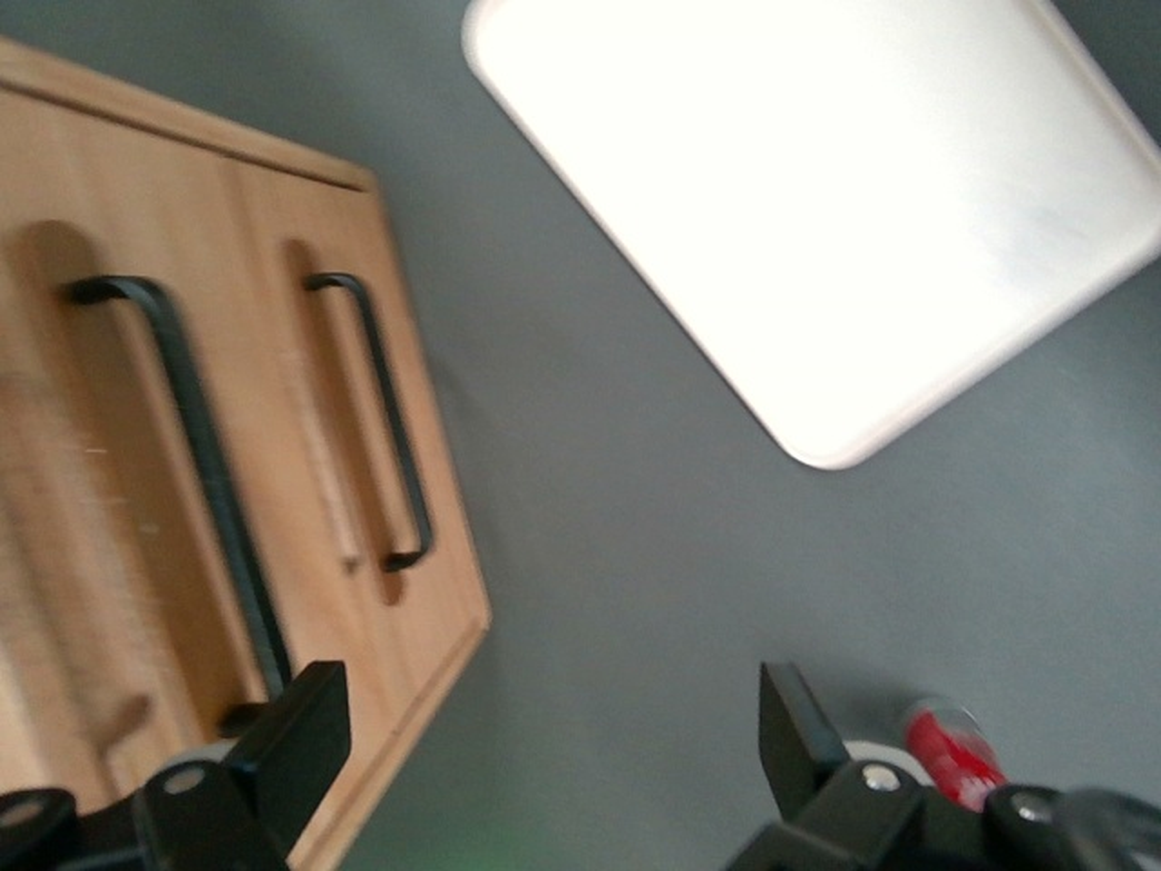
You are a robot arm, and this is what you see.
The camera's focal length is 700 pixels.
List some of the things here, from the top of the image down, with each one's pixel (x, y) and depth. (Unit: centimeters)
- white rectangular tray: [857, 211], 43.7 cm
- wooden cabinet: [126, 643], 22.6 cm
- red bottle: [942, 735], 47.5 cm

